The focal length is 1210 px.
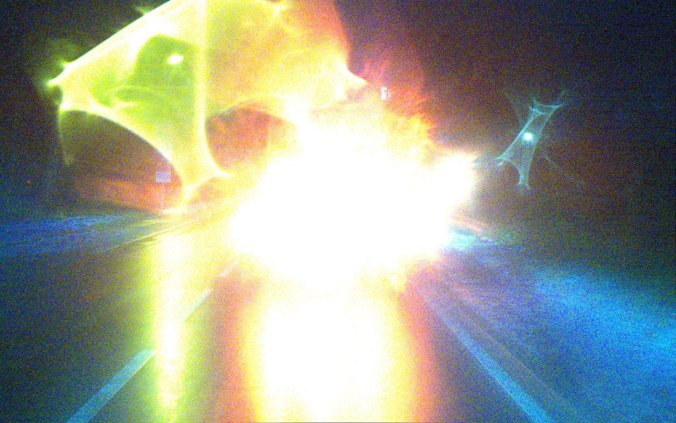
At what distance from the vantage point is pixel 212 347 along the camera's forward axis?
36.5ft

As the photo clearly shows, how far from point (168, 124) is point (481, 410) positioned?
41.9 meters

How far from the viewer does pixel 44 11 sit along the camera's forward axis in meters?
42.6

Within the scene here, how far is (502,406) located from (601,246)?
56.7ft

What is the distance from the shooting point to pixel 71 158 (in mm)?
48026

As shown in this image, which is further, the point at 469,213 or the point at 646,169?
the point at 469,213

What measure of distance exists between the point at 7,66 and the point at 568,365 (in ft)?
124

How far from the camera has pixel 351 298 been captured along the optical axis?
17564 millimetres

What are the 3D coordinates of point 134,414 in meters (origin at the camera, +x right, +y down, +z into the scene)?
(-1.35, 1.38, 8.09)

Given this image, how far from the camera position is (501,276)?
18.9 meters

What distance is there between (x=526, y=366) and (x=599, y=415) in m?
2.27

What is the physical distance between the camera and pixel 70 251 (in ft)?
82.3

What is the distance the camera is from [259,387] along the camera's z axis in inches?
364

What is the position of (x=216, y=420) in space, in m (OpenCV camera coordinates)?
(-0.80, 1.41, 8.05)

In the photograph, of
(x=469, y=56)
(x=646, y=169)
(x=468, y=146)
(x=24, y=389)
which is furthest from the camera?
(x=469, y=56)

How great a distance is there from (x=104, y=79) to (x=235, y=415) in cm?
3680

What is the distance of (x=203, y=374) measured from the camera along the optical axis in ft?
32.7

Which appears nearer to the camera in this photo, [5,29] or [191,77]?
[5,29]

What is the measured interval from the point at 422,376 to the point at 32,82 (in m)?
36.5

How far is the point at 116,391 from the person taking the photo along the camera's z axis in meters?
8.80

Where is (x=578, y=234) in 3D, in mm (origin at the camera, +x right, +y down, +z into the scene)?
(5701, 646, 28314)

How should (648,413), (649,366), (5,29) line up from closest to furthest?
(648,413) → (649,366) → (5,29)

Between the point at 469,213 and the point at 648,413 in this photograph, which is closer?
the point at 648,413
